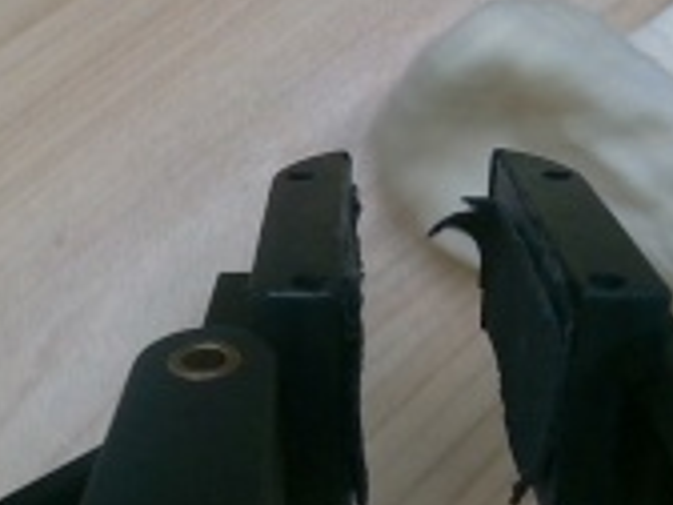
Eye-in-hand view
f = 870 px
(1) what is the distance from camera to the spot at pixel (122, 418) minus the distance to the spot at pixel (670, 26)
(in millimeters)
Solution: About -81 mm
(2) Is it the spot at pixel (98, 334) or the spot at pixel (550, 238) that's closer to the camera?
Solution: The spot at pixel (550, 238)
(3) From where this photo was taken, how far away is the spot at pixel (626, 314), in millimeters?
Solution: About 78 mm
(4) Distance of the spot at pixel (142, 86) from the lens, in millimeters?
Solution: About 161 mm
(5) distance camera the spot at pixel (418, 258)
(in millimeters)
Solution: About 145 mm
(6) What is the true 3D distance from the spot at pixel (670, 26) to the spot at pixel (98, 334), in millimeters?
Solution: About 113 mm
